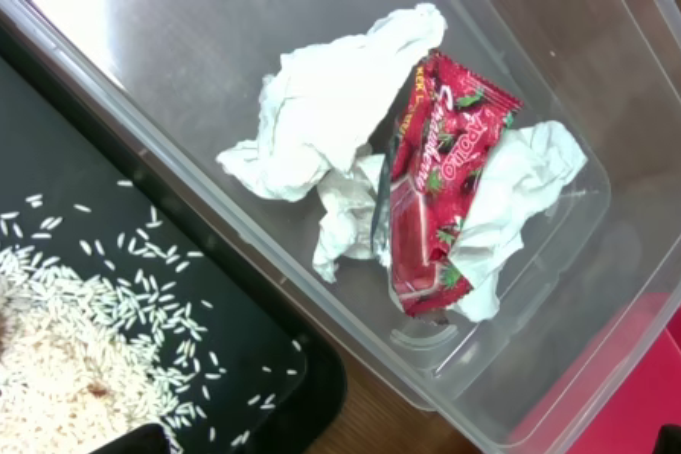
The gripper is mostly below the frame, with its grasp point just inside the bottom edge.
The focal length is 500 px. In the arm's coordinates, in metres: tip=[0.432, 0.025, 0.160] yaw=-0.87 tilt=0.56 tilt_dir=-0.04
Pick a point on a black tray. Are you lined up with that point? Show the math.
Black tray: pixel (60, 162)
Spot straight below the gripper: (280, 325)
Gap right in the image ~ -0.093 m
Gap up in the image ~ 0.074 m
Image right, in the arm's axes = (cos(yaw), sin(yaw)) = (cos(-0.87), sin(-0.87)) = (0.645, -0.764)
Image up, in the arm's axes = (-sin(yaw), cos(yaw)) = (0.764, 0.645)
Move = gap right * image right + gap up * image up = -0.093 * (0.645, -0.764) + 0.074 * (0.764, 0.645) = (-0.003, 0.119) m
Goal = tip + move = (0.432, 0.025) + (-0.003, 0.119) = (0.429, 0.144) m
Distance to move = sqrt((-0.003)**2 + 0.119**2) = 0.119 m
Lined up (within 0.02 m)? 0.119 >= 0.02, so no
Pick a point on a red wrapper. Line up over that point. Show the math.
Red wrapper: pixel (460, 113)
Spot straight below the gripper: (280, 325)
Gap right in the image ~ 0.080 m
Gap up in the image ~ 0.106 m
Image right, in the arm's axes = (cos(yaw), sin(yaw)) = (cos(-0.87), sin(-0.87)) = (0.645, -0.764)
Image up, in the arm's axes = (-sin(yaw), cos(yaw)) = (0.764, 0.645)
Move = gap right * image right + gap up * image up = 0.080 * (0.645, -0.764) + 0.106 * (0.764, 0.645) = (0.133, 0.007) m
Goal = tip + move = (0.432, 0.025) + (0.133, 0.007) = (0.565, 0.032) m
Distance to move = sqrt(0.133**2 + 0.007**2) = 0.133 m
Lined up to begin with (within 0.02 m)? 0.133 >= 0.02, so no
